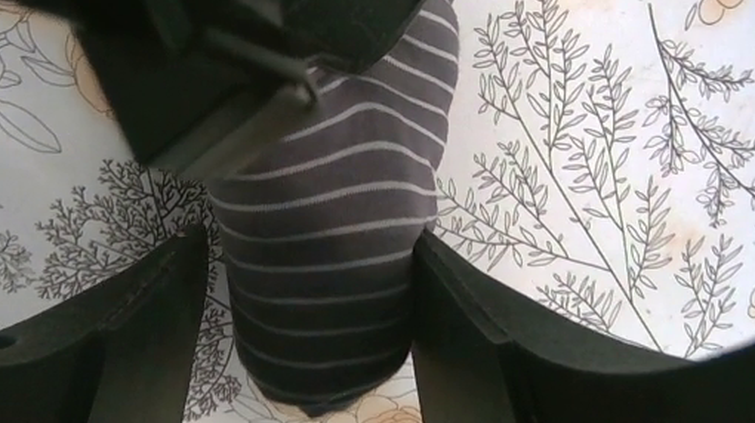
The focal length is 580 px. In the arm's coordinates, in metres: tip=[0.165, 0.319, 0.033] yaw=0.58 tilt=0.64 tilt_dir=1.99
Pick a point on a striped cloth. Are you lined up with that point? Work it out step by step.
Striped cloth: at (323, 219)
Spot straight below the gripper: (303, 237)
Error right in the image ~ 0.001 m
Error up in the image ~ 0.016 m
Image right, in the arm's axes = (cos(yaw), sin(yaw)) = (cos(0.58), sin(0.58)) = (0.836, 0.548)
Image up, in the arm's axes = (-sin(yaw), cos(yaw)) = (-0.548, 0.836)
Move = error right * image right + error up * image up = 0.001 * (0.836, 0.548) + 0.016 * (-0.548, 0.836) = (-0.008, 0.014) m
Target = tip + move = (0.165, 0.319) + (-0.008, 0.014) = (0.157, 0.333) m
Length of the move = sqrt((-0.008)**2 + 0.014**2) = 0.016 m
Lined up (within 0.02 m)? 0.016 < 0.02, so yes
